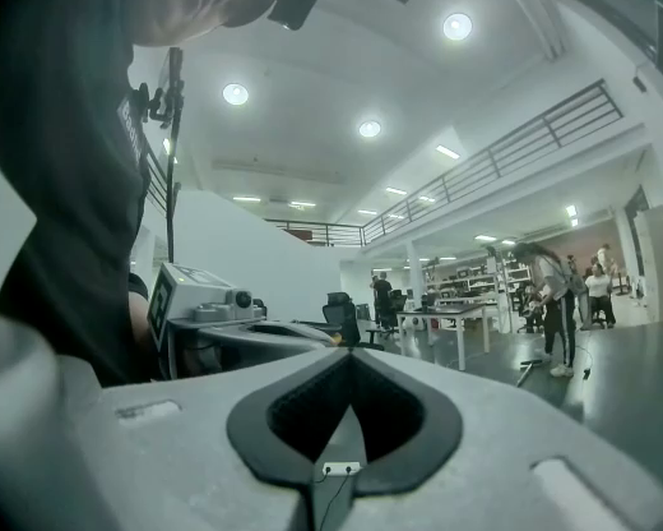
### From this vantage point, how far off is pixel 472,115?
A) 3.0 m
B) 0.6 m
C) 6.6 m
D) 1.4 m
A

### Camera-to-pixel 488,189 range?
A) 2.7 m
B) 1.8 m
A

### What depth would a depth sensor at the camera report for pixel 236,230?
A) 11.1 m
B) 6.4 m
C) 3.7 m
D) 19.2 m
C

